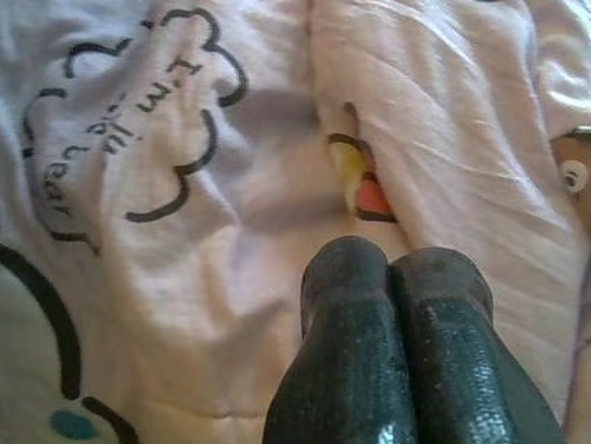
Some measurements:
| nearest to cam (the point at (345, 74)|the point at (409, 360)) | the point at (409, 360) |
